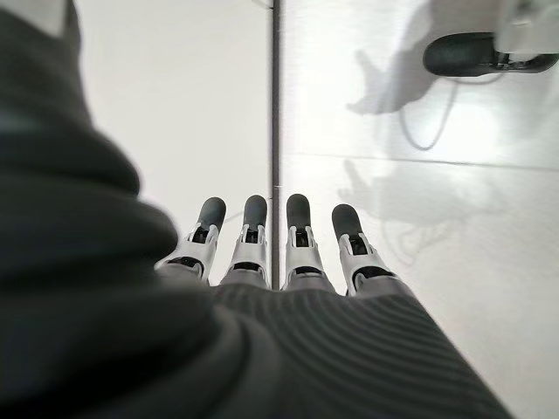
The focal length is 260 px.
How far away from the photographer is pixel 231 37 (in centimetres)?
43.7

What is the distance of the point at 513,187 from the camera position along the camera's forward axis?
1.474 ft

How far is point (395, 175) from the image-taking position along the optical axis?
54.2 cm

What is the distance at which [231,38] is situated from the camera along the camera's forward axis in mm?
440

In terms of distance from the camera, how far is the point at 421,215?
21.15 inches

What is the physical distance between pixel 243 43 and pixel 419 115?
354mm

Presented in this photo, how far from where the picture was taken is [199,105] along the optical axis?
411mm

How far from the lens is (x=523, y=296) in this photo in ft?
1.576

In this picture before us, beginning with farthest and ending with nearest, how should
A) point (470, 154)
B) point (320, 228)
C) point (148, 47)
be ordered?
point (320, 228), point (470, 154), point (148, 47)

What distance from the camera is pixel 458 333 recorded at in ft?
1.860

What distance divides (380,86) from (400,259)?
36.9cm

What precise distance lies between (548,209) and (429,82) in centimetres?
29.6

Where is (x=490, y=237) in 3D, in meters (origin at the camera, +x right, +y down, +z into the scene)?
(0.438, 0.051, 0.485)

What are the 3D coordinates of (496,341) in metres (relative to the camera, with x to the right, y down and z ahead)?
(0.498, 0.273, 0.530)

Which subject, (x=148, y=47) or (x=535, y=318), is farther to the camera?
(x=535, y=318)

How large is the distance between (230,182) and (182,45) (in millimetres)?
230

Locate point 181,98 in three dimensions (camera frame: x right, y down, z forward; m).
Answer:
(-0.111, -0.165, 0.381)

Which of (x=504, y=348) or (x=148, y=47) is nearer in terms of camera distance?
(x=148, y=47)

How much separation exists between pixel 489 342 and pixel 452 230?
0.259m

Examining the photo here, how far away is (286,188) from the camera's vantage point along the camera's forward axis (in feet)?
2.186

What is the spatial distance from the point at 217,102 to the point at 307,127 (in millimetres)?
242

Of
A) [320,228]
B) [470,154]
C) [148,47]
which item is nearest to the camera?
[148,47]

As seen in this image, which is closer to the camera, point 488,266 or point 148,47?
point 148,47
